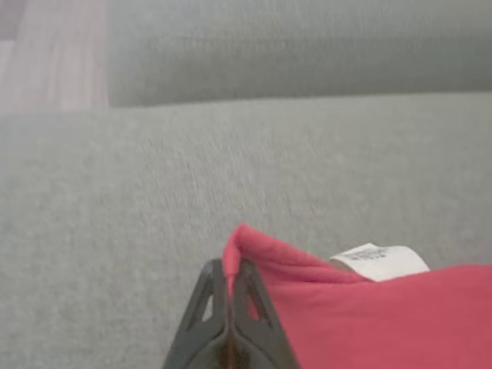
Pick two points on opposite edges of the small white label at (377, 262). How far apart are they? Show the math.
True size ≈ 4.1 cm
Edge pixels: (332, 260), (427, 266)
Size in the image = √((427 - 332)² + (266 - 260)²) = 95 px
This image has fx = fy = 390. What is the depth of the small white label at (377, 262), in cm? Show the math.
Distance from the camera = focal length × true size / size in the image = 390 × 4.1 / 95 = 16.8 cm
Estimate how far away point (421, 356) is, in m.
0.139
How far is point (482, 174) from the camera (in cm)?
20.4
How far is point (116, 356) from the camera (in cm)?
13.8
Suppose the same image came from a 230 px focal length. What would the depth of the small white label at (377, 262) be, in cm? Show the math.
Distance from the camera = focal length × true size / size in the image = 230 × 4.1 / 95 = 9.9 cm
